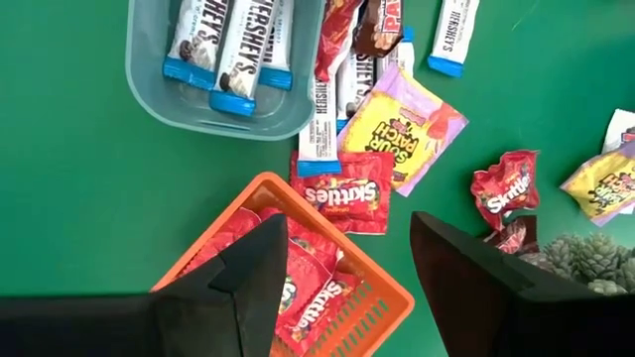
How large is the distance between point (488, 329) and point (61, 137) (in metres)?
0.259

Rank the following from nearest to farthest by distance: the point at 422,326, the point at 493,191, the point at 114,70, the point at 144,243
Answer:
the point at 114,70 → the point at 144,243 → the point at 493,191 → the point at 422,326

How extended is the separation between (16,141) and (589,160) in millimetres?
475

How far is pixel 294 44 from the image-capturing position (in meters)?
0.229

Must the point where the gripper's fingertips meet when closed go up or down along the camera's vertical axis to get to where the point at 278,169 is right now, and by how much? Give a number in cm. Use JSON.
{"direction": "up", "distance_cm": 2.5}

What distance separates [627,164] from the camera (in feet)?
0.967

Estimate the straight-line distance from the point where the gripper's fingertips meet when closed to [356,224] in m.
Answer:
0.165

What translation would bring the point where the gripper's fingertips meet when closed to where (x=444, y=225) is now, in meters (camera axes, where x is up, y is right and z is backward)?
(0.005, 0.026, 0.017)

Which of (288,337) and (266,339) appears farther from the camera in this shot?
(288,337)

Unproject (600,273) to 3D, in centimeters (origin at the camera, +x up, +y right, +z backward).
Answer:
(-7.0, 20.9, -23.5)

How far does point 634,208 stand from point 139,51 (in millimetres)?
490

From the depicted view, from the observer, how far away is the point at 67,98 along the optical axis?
0.689ft

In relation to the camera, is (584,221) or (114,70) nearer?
(114,70)

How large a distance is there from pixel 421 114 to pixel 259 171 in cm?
13.3

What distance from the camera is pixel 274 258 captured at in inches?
3.36

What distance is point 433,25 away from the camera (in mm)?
262

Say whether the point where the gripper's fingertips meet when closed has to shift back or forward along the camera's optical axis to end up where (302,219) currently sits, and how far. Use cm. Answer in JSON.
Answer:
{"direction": "forward", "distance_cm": 12.7}

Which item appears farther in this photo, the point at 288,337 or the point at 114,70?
the point at 288,337

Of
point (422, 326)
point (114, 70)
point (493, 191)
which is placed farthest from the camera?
point (422, 326)

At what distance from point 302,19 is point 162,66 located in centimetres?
9.7

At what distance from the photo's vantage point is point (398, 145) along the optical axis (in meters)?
0.257

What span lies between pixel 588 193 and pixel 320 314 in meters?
0.281

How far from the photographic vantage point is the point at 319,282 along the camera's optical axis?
23.8cm

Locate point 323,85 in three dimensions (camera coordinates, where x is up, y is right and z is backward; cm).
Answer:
(6.8, 0.6, -24.0)

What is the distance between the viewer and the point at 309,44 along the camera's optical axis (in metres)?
0.210

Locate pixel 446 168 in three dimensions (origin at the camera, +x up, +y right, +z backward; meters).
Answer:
(0.009, 0.118, -0.290)

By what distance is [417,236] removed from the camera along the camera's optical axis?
0.100m
